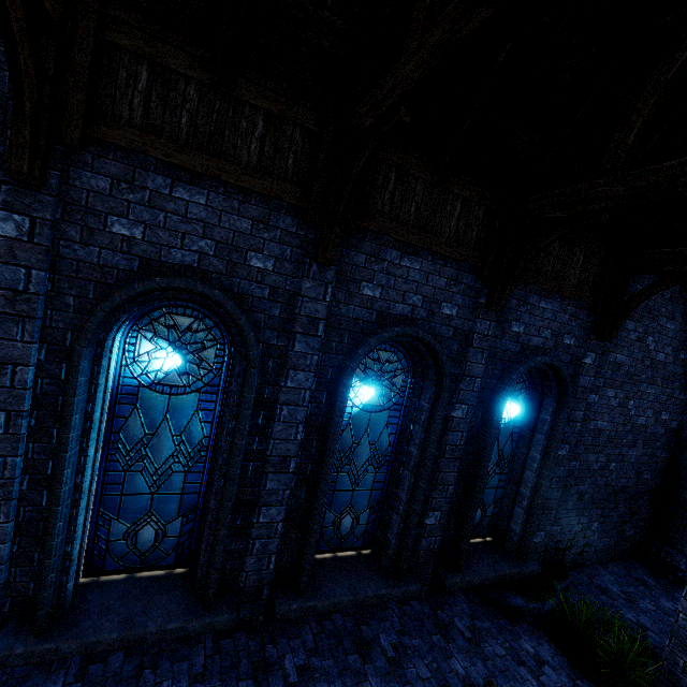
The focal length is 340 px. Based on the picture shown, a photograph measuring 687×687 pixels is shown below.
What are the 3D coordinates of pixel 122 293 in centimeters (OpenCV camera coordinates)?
(-225, -51, 350)

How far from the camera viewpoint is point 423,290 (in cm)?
521

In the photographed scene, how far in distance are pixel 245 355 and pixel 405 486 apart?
11.3 ft

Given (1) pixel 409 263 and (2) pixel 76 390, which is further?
(1) pixel 409 263

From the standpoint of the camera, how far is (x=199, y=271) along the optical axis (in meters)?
3.99

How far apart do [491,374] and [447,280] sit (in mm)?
1930

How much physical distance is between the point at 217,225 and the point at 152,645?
541 centimetres

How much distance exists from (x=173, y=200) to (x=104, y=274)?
3.54 feet

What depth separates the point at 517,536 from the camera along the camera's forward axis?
6.97 meters

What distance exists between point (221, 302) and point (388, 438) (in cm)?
361

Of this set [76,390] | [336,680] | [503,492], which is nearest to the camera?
[76,390]

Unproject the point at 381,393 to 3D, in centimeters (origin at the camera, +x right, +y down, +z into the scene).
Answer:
(63, 83, 569)

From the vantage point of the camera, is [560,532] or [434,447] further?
[560,532]

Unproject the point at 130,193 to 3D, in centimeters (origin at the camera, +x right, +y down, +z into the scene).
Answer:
(-224, -158, 362)

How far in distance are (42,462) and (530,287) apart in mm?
7319

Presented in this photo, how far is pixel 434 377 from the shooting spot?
216 inches

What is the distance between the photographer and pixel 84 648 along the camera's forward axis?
3.83 meters

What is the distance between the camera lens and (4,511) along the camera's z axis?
360 centimetres

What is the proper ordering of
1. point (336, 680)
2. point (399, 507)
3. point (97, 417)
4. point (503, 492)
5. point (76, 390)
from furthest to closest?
point (503, 492)
point (399, 507)
point (336, 680)
point (97, 417)
point (76, 390)

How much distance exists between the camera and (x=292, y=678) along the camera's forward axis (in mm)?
4430

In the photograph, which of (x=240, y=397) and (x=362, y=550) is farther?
(x=362, y=550)

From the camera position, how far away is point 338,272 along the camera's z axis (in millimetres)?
4641

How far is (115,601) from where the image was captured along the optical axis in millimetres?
4258
